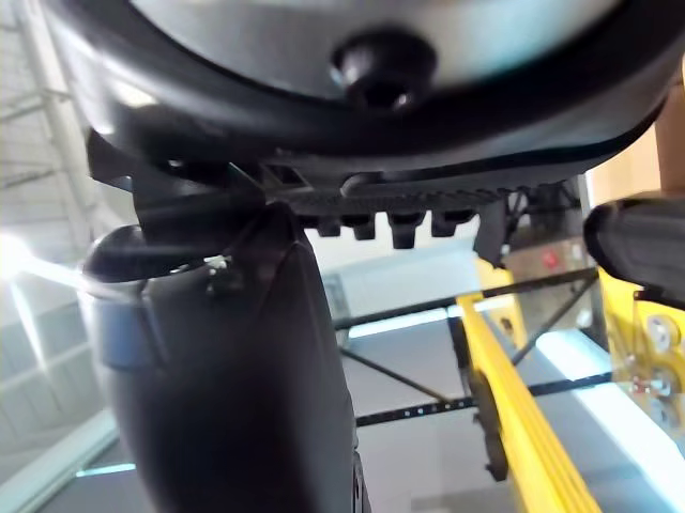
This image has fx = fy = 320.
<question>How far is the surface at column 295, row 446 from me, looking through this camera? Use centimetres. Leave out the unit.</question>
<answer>6.9</answer>
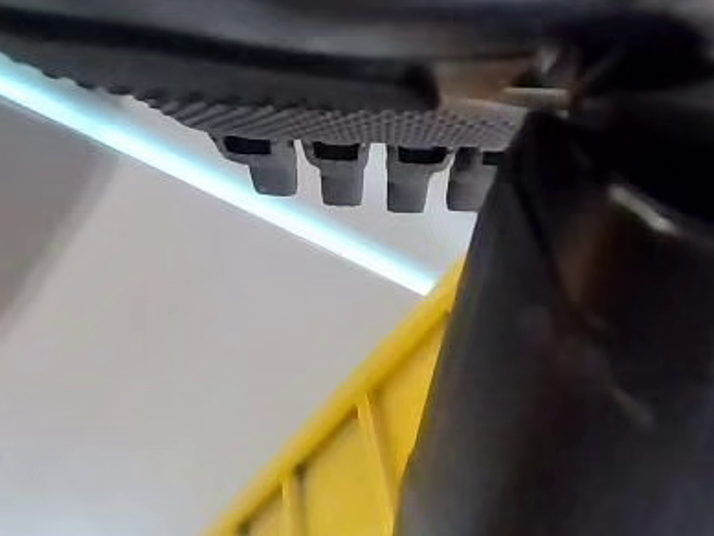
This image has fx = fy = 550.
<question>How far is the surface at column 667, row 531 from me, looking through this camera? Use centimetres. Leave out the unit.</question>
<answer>4.9</answer>
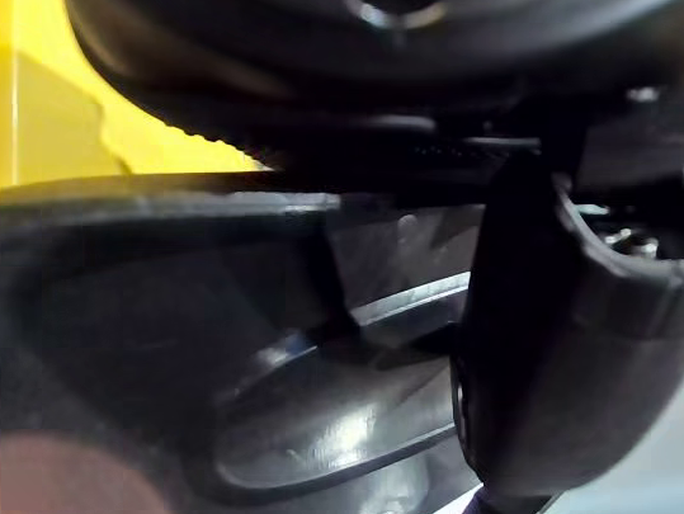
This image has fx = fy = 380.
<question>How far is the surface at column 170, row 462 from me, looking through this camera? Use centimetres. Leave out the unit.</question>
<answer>7.9</answer>
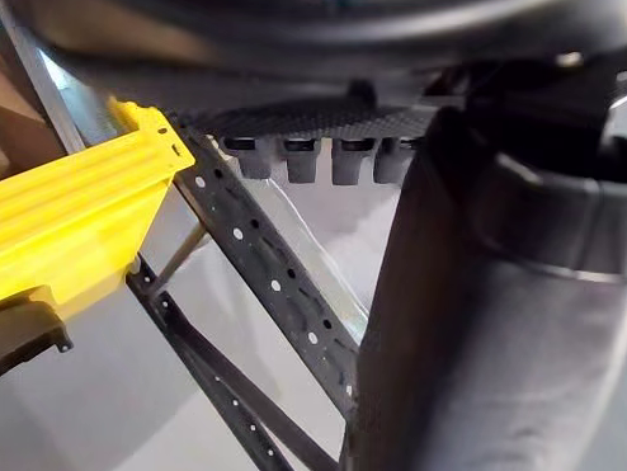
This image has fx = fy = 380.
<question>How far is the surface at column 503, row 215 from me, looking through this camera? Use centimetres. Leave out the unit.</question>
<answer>4.1</answer>
